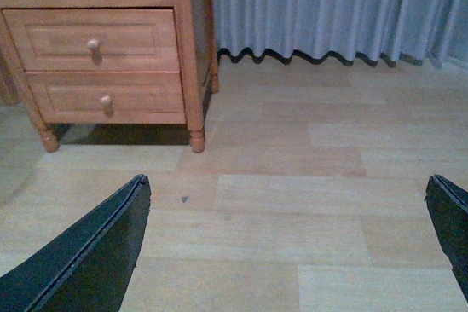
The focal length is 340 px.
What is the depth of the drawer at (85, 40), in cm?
77.7
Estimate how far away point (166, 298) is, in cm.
60.7
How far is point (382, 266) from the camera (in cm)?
66.2
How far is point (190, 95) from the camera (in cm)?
86.9
